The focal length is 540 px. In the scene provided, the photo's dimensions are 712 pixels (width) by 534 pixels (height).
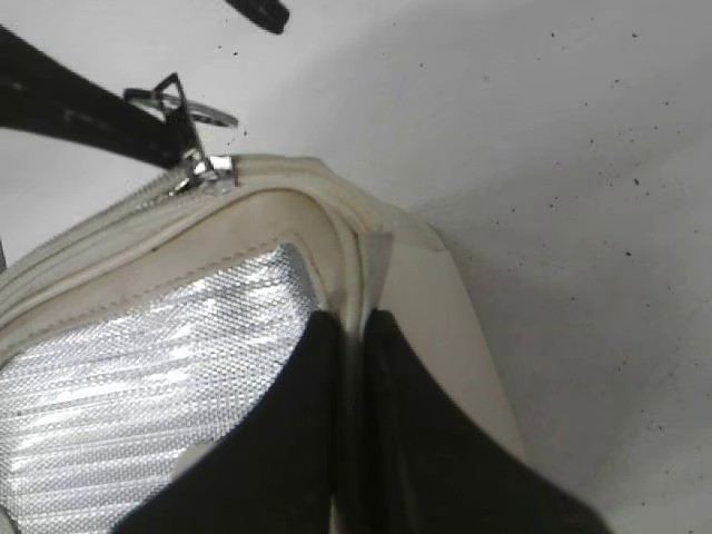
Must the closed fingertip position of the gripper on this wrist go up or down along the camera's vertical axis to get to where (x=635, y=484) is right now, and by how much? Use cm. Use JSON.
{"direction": "down", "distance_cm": 5.6}

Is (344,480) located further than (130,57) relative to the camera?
No

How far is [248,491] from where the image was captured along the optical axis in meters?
0.06

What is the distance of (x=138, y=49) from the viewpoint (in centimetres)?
28.1

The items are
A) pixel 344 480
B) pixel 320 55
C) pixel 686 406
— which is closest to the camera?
pixel 344 480

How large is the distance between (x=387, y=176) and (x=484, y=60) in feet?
0.19

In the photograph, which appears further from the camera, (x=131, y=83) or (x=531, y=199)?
(x=131, y=83)

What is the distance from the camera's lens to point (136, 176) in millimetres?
277

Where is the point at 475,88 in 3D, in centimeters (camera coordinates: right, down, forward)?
(4.6, -6.3, 21.6)

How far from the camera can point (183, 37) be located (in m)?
0.27

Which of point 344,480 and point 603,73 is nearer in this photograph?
point 344,480

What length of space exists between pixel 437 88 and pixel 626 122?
7.1cm

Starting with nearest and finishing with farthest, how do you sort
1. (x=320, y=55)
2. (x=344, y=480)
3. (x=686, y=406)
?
(x=344, y=480)
(x=686, y=406)
(x=320, y=55)

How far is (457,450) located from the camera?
0.07 meters

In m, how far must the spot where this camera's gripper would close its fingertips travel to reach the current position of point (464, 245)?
0.11

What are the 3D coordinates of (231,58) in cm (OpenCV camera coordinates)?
(-6.0, -8.9, 25.9)

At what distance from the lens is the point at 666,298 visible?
18.8 cm

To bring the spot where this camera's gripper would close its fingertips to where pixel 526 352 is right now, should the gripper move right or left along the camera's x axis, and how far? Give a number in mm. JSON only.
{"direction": "right", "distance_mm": 64}

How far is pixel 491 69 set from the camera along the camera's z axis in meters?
0.21

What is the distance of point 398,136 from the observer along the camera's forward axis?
22.7cm

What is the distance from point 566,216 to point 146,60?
0.22 metres

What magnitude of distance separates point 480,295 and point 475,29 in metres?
0.10

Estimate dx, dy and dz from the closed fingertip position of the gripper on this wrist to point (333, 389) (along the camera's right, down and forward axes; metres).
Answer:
(-0.003, -0.001, -0.029)

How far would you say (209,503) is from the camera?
0.196 ft

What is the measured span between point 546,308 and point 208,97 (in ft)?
0.59

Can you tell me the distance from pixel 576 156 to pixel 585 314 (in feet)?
0.19

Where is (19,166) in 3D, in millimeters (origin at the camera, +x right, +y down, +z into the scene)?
(-190, -45, 308)
